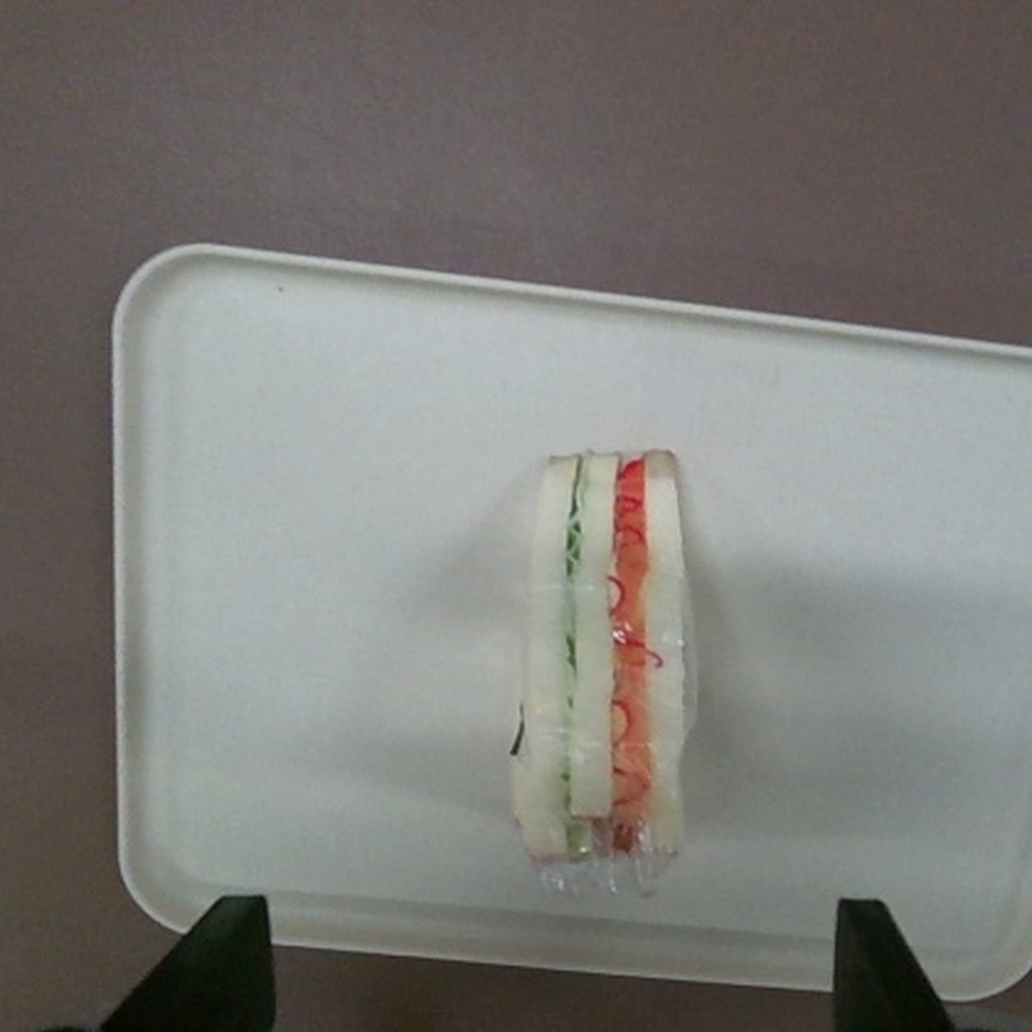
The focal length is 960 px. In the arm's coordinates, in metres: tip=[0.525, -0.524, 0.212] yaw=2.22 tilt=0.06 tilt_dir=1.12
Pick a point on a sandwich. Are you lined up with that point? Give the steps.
Sandwich: at (607, 668)
Going straight down, the gripper lands at: (578, 674)
Offset right in the picture ≈ 0.008 m
Offset up in the picture ≈ 0.001 m
Picture right, in the arm's axes = (cos(yaw), sin(yaw)) = (cos(2.22), sin(2.22)) = (-0.605, 0.797)
Picture up, in the arm's axes = (-sin(yaw), cos(yaw)) = (-0.797, -0.605)
Move = offset right × picture right + offset up × picture up = 0.008 × (-0.605, 0.797) + 0.001 × (-0.797, -0.605) = (-0.006, 0.006) m
New position = tip + move = (0.525, -0.524) + (-0.006, 0.006) = (0.519, -0.518) m
Length of the move = √((-0.006)² + 0.006²) = 0.008 m
Lined up (within 0.02 m)? 0.008 < 0.02, so yes
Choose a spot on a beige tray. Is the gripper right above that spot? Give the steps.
Beige tray: at (304, 493)
Going straight down, the gripper lands at: (578, 674)
Offset right in the picture ≈ -0.102 m
Offset up in the picture ≈ 0.051 m
Picture right, in the arm's axes = (cos(yaw), sin(yaw)) = (cos(2.22), sin(2.22)) = (-0.605, 0.797)
Picture up, in the arm's axes = (-sin(yaw), cos(yaw)) = (-0.797, -0.605)
Move = offset right × picture right + offset up × picture up = -0.102 × (-0.605, 0.797) + 0.051 × (-0.797, -0.605) = (0.021, -0.112) m
New position = tip + move = (0.525, -0.524) + (0.021, -0.112) = (0.546, -0.636) m
Length of the move = √(0.021² + (-0.112)²) = 0.114 m
Lined up (within 0.02 m)? 0.114 ≥ 0.02, so no
